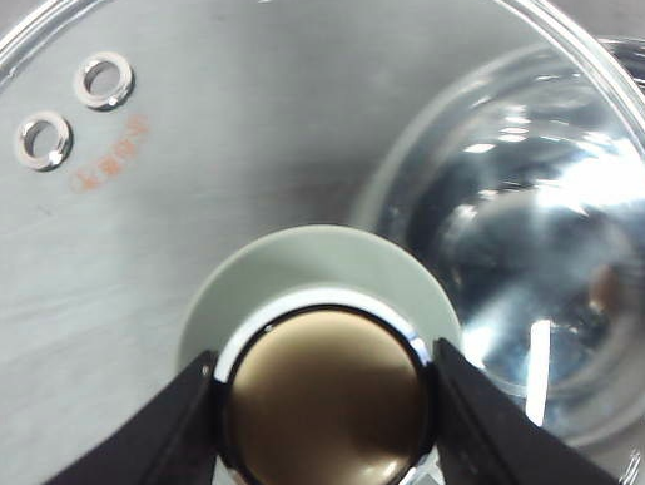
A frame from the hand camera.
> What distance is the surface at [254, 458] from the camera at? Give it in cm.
8.5 cm or so.
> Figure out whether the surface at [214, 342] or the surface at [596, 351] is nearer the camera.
The surface at [214, 342] is nearer the lens.
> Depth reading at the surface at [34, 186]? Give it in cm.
Estimated at 40.9 cm.
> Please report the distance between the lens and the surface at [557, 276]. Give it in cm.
Estimated at 35.0 cm.
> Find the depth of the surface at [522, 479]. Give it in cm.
The surface at [522, 479] sits about 6.4 cm away.
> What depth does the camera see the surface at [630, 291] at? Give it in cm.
Estimated at 33.6 cm.
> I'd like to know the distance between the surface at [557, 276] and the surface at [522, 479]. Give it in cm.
About 31.1 cm, straight-line.
